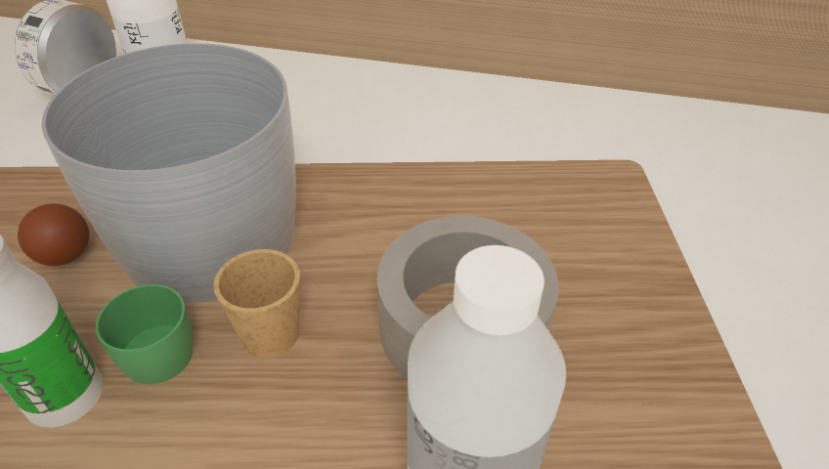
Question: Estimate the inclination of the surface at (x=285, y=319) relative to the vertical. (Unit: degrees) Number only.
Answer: 7

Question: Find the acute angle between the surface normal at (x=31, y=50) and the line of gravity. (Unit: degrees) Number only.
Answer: 62

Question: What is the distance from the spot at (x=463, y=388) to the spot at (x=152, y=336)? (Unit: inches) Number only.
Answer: 10

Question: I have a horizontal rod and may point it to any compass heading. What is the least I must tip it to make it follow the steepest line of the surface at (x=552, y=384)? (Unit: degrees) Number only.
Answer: 61

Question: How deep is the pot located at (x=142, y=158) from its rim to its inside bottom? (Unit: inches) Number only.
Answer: 4

